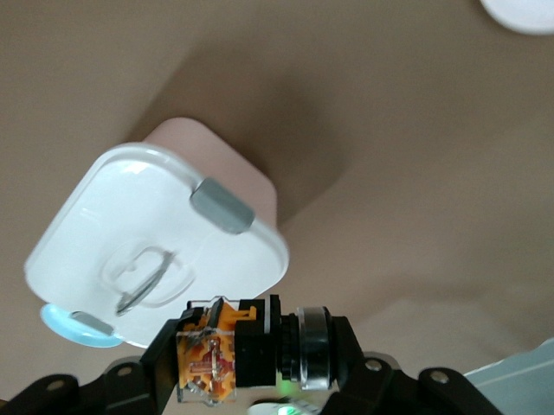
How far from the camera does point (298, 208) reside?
0.520 meters

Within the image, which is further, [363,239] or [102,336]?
[102,336]

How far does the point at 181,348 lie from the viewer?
13.4 cm

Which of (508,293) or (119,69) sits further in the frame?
(508,293)

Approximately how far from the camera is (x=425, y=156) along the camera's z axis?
448 mm

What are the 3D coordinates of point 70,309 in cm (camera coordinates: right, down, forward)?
(-29.6, 14.4, 47.2)

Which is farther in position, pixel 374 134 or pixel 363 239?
pixel 363 239

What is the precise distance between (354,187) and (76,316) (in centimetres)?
44.5

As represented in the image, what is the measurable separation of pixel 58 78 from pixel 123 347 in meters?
0.681

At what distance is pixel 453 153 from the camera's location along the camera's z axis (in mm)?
441

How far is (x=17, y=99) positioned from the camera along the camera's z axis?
0.446m

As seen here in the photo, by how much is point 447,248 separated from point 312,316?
1.558 feet

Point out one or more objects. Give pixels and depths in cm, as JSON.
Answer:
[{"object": "white box", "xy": [156, 251], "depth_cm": 38.4}, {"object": "switch", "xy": [208, 353], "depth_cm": 13.3}]

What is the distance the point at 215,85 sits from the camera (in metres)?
0.413

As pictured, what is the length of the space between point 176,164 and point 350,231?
320mm

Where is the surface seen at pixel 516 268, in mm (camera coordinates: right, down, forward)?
(401, 101, 560)

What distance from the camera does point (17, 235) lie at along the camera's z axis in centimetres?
61.6

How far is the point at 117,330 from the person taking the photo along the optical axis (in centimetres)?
49.5
